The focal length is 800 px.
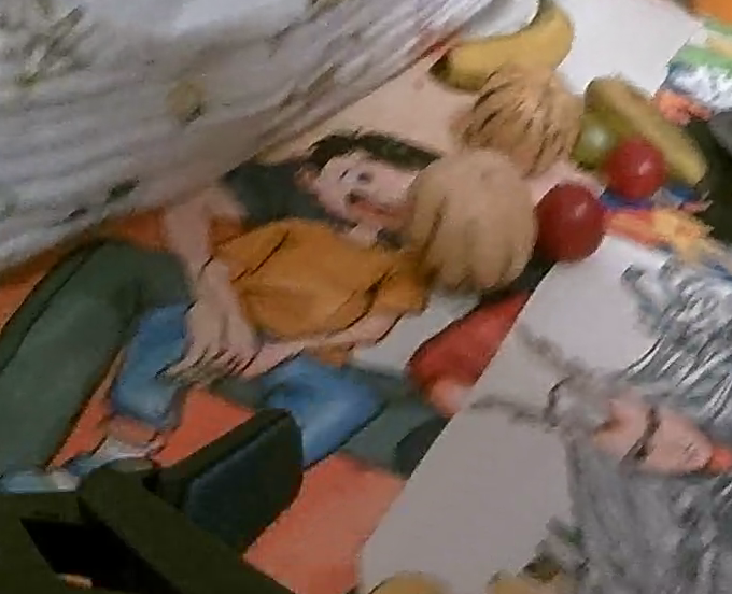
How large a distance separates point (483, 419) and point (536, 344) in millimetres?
43

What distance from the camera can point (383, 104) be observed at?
40.3 cm

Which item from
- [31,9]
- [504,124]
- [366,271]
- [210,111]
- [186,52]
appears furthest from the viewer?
[504,124]

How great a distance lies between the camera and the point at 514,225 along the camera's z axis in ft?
0.943

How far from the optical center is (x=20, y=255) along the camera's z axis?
0.237 meters

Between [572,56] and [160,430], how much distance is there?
0.401 m

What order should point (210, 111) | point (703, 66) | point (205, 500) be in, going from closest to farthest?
point (205, 500) < point (210, 111) < point (703, 66)

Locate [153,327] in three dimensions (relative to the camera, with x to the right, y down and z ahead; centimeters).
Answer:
(-7.1, 1.1, 26.0)

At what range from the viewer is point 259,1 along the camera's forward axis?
0.264 meters

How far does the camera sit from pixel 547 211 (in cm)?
31.0

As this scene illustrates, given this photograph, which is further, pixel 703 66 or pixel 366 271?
pixel 703 66

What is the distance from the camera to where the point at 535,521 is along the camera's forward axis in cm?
21.1

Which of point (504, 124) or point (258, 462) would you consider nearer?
point (258, 462)

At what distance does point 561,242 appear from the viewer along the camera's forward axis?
0.310 meters

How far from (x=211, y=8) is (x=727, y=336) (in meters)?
0.223

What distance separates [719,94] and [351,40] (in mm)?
296

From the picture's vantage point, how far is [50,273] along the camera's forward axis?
0.872 feet

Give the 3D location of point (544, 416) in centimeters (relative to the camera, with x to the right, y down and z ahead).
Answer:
(5.5, 3.8, 24.6)

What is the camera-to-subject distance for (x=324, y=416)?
9.49 inches

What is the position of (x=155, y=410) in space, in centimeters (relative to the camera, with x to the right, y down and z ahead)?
(-6.4, 3.4, 23.4)

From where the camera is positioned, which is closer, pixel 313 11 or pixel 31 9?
pixel 31 9

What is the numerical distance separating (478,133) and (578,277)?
0.094 m
